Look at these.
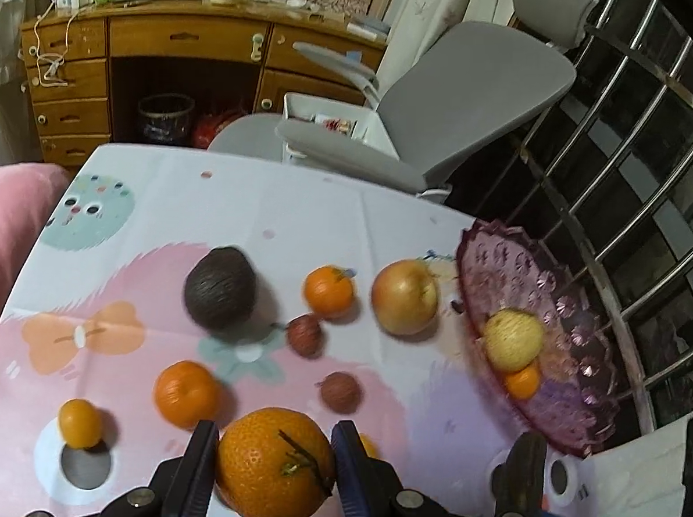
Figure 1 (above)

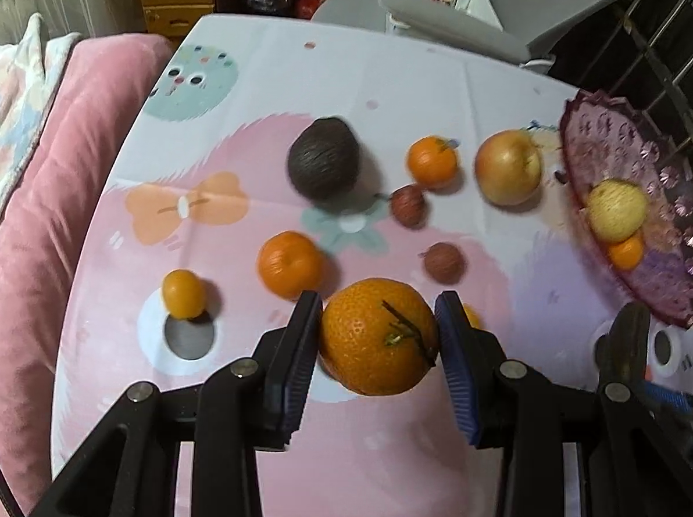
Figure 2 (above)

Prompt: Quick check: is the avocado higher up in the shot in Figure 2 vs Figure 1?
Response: yes

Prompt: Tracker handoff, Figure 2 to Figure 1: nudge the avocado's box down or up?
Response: down

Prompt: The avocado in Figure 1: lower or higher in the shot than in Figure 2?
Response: lower

